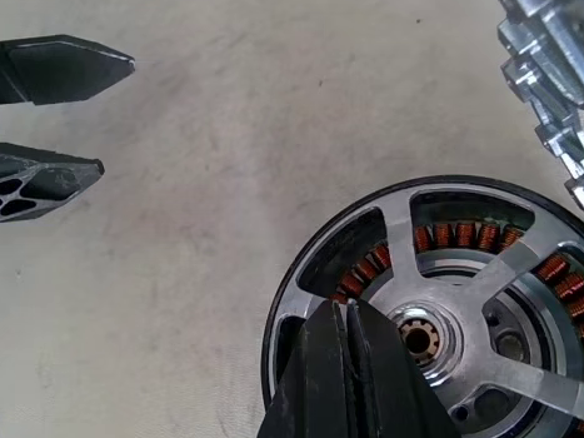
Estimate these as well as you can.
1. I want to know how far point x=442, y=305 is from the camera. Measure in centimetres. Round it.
around 10 cm
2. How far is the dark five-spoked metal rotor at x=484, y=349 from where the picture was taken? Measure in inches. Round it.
around 4 in
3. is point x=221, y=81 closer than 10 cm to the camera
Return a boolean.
false
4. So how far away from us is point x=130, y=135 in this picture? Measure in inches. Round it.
around 9 in
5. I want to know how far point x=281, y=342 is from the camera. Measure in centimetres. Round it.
around 11 cm
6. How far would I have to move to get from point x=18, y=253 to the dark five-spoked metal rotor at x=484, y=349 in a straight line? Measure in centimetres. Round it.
around 23 cm
